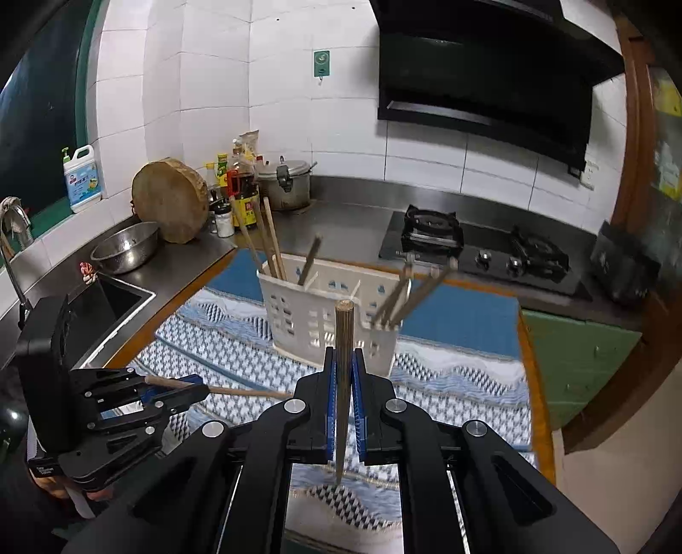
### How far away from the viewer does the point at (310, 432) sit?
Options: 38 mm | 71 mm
71 mm

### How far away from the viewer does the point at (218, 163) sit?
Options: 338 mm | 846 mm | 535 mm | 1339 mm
846 mm

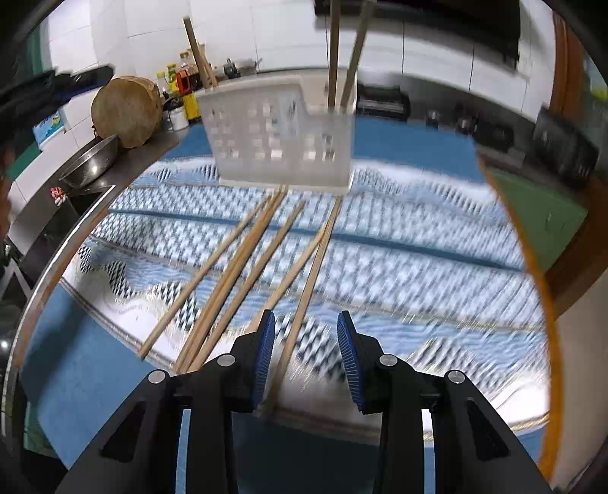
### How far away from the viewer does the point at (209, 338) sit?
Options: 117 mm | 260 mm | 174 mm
174 mm

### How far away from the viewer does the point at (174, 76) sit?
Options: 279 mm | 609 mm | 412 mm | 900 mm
609 mm

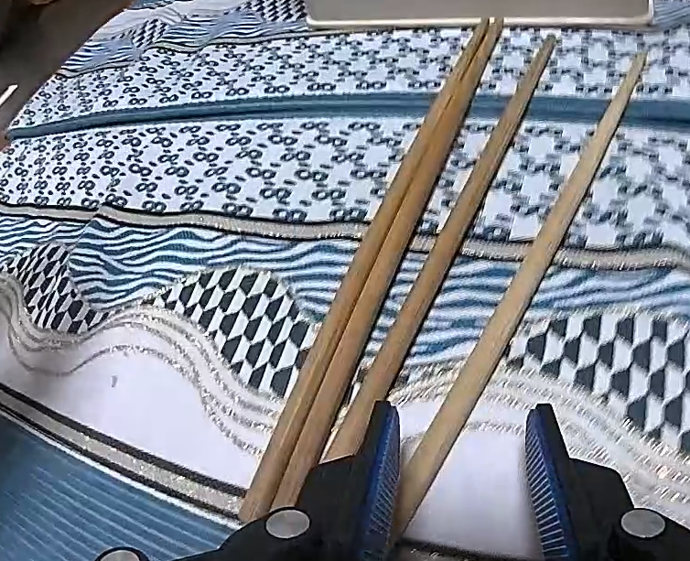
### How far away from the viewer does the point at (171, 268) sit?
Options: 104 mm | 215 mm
215 mm

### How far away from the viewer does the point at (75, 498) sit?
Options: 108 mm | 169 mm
169 mm

